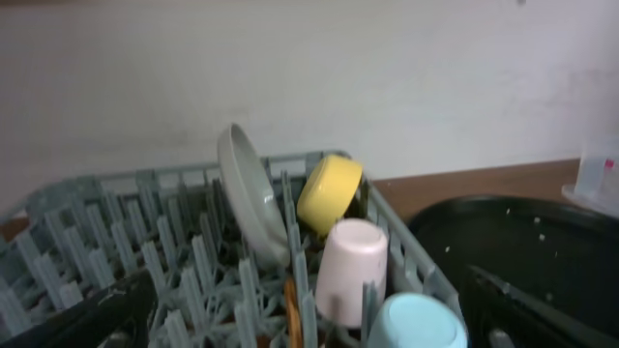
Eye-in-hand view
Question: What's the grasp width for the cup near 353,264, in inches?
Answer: 2.5 in

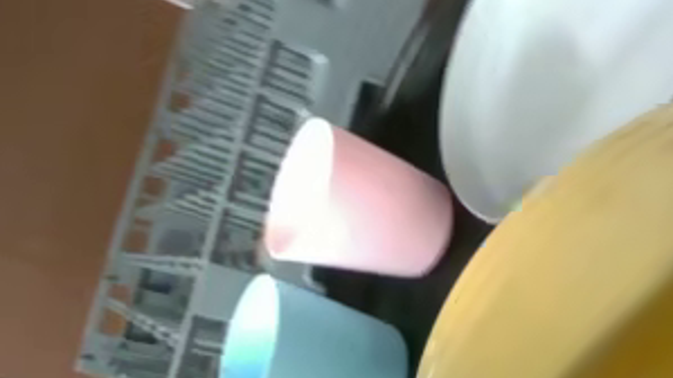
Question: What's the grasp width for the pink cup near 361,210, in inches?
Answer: 2.5 in

